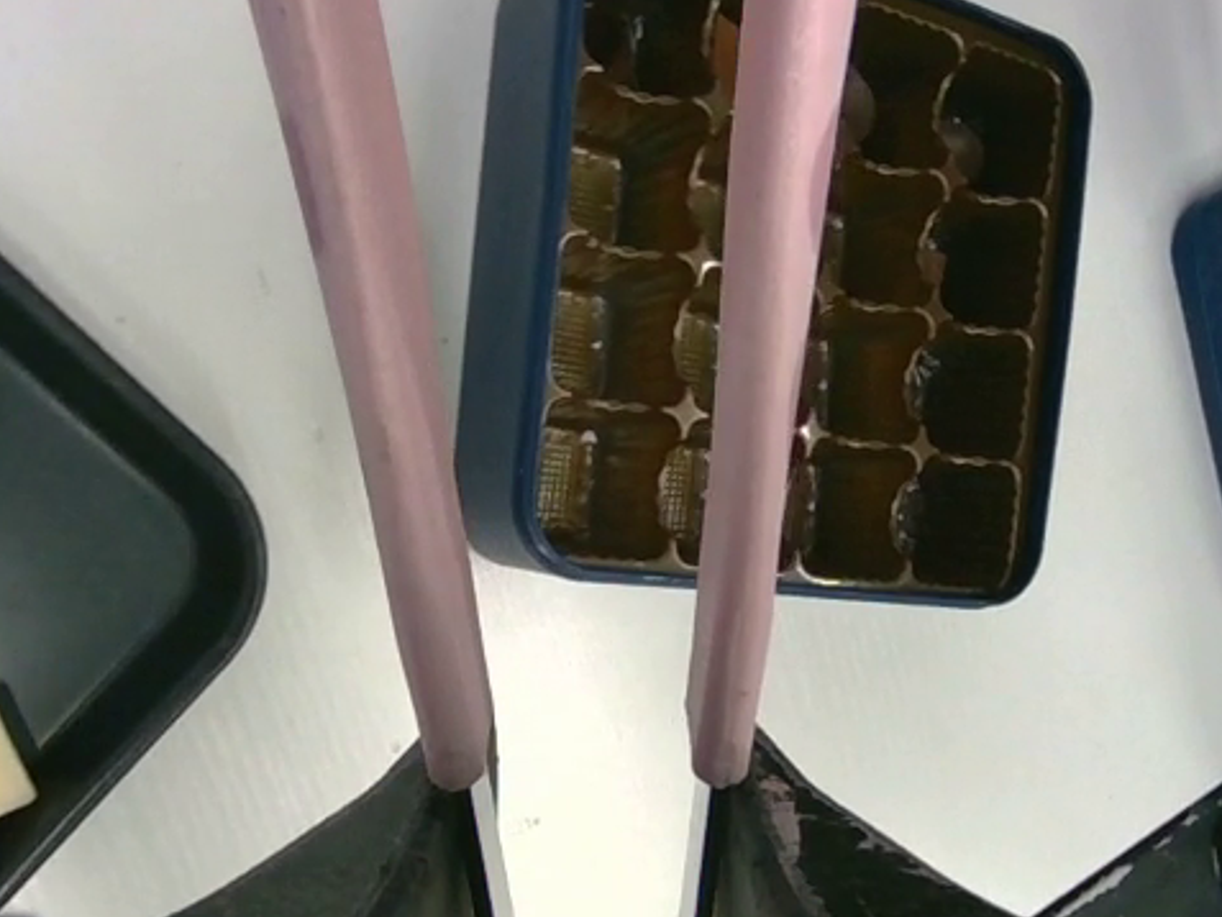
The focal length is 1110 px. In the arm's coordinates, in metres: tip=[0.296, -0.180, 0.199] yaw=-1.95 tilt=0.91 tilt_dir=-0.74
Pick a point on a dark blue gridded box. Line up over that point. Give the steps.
Dark blue gridded box: pixel (928, 405)
Where the gripper would land: (329, 610)
Error right in the image ≈ 0.187 m
Error up in the image ≈ 0.061 m
Image right, in the arm's axes = (cos(yaw), sin(yaw)) = (cos(-1.95), sin(-1.95)) = (-0.370, -0.929)
Image up, in the arm's axes = (-sin(yaw), cos(yaw)) = (0.929, -0.370)
Move = error right × image right + error up × image up = 0.187 × (-0.370, -0.929) + 0.061 × (0.929, -0.370) = (-0.013, -0.196) m
Target = tip + move = (0.296, -0.180) + (-0.013, -0.196) = (0.283, -0.376) m
Length of the move = √((-0.013)² + (-0.196)²) = 0.196 m
Lined up already (within 0.02 m)? 0.196 ≥ 0.02, so no
